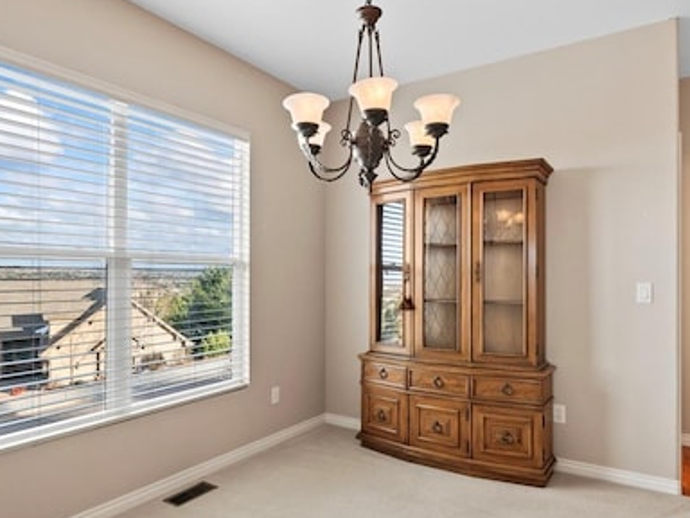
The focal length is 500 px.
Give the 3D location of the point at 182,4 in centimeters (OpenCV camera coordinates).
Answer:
(-92, -144, 289)

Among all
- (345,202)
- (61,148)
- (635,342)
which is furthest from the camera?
(345,202)

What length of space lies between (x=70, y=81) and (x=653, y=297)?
348cm

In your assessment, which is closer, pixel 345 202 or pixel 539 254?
pixel 539 254

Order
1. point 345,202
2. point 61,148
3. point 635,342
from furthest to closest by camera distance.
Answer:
1. point 345,202
2. point 635,342
3. point 61,148

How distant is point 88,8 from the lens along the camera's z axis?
268 centimetres

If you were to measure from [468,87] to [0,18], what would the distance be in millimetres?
2856

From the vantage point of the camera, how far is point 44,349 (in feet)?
8.00

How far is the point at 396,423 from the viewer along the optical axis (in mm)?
3506

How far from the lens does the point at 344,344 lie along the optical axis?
427cm

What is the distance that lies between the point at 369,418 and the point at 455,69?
2.68 m

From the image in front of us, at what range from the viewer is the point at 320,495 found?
2.87 metres

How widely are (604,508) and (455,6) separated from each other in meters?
2.94

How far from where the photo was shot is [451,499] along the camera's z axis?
9.24ft

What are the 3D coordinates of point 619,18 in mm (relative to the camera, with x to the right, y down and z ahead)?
(1645, -1434, 3001)

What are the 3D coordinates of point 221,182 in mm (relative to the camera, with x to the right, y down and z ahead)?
(-841, -520, 3449)

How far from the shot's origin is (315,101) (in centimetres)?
189

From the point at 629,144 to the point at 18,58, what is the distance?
3385 mm

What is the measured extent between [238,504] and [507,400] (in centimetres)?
172

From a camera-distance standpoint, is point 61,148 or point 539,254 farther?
point 539,254

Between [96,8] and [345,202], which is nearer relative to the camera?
[96,8]

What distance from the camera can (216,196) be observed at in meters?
3.41

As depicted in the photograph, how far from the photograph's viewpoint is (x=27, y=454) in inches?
91.5
